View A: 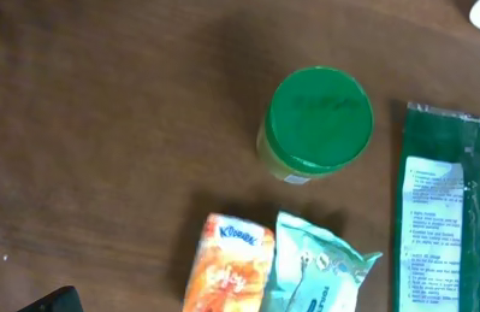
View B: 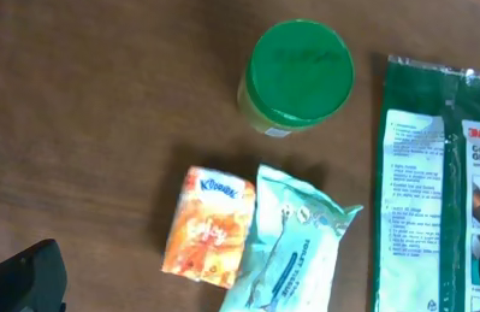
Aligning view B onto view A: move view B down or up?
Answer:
down
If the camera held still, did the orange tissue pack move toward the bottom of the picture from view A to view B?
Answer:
no
